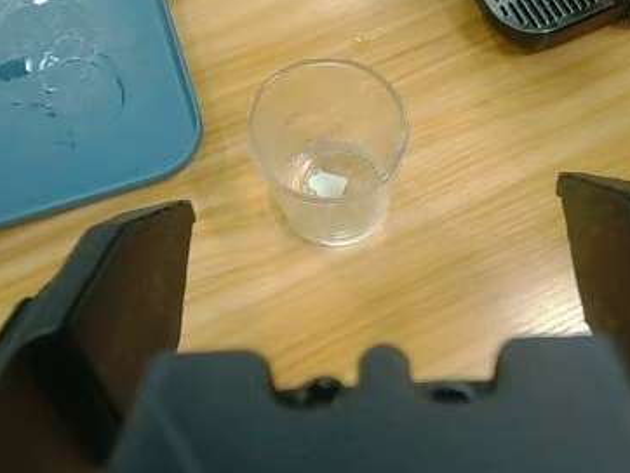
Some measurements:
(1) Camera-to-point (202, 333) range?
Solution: 291 mm
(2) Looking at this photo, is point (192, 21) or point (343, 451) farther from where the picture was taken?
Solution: point (192, 21)
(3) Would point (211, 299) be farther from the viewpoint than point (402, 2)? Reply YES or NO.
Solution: NO
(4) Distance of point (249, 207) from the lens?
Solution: 311 mm
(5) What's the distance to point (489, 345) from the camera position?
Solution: 277 mm
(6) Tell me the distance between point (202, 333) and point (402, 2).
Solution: 248 mm
